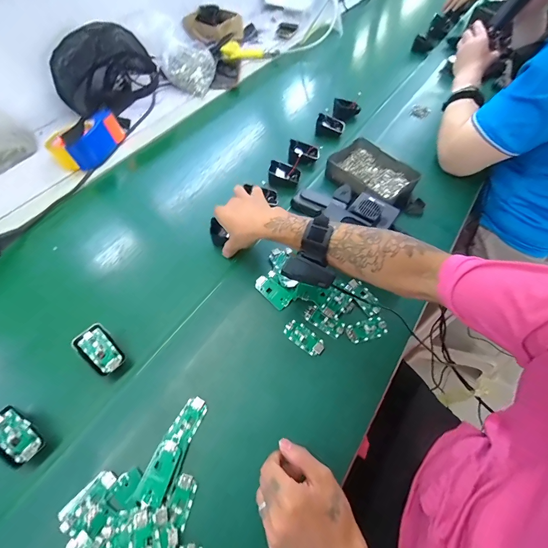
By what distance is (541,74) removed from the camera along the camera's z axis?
1.621ft

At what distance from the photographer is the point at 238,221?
0.448 m

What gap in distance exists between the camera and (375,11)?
68.98 inches

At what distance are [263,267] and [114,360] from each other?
268 millimetres

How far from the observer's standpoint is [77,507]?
0.344 m

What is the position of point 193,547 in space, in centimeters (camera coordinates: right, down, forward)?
(-8.7, 29.6, 32.9)

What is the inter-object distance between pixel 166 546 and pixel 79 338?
272 mm

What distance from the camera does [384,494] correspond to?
1.795 feet

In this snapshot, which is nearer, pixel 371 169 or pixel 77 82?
pixel 371 169

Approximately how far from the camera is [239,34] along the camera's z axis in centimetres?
100.1

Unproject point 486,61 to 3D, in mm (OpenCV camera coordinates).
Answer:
(475, -476, 681)

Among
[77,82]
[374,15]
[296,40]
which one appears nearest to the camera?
[77,82]

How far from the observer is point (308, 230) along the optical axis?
408 mm

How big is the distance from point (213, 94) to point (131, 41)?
0.726 feet

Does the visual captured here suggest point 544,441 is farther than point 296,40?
No

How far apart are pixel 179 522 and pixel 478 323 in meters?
0.388

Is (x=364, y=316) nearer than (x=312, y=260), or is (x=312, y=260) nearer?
(x=312, y=260)

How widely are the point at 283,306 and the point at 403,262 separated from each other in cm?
19.3

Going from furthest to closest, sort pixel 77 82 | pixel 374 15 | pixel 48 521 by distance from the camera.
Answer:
pixel 374 15 > pixel 77 82 > pixel 48 521

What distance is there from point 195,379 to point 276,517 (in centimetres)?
18.4

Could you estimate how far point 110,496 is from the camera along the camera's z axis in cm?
34.9

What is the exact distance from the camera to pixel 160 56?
2.765 feet

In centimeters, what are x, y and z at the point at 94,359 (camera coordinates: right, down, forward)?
(-24.8, 11.8, 42.0)
